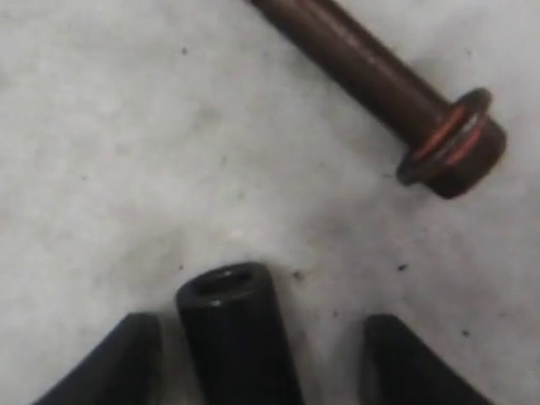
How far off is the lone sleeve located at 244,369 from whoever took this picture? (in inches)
4.4

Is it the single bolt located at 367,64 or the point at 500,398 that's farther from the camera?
point at 500,398

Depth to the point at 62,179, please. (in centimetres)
11.7

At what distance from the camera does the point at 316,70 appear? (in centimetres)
11.2

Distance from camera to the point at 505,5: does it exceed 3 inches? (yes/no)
yes

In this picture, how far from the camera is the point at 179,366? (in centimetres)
12.6

